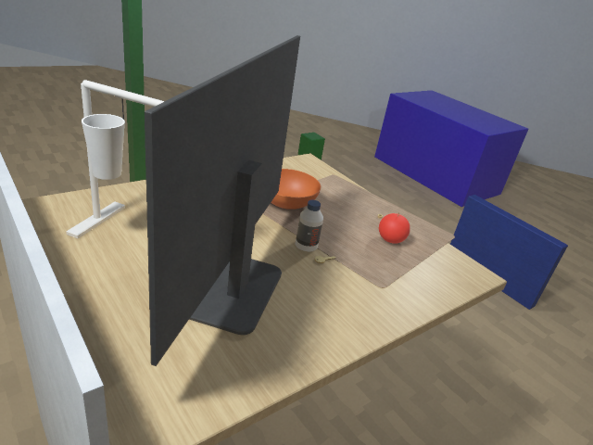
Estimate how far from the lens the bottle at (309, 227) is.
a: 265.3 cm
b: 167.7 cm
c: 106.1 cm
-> c
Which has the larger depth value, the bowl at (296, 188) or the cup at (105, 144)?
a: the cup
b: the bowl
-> b
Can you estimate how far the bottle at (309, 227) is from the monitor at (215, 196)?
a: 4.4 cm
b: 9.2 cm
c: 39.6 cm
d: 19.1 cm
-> c
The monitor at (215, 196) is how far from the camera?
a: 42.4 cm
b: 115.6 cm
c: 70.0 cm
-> c
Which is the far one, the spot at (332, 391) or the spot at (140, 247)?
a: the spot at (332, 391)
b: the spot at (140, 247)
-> a
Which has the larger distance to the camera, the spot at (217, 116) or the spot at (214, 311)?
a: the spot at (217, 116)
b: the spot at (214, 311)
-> b
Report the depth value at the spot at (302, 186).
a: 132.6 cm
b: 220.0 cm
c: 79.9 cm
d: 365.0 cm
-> a
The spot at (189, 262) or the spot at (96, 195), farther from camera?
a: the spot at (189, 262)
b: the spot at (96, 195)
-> b
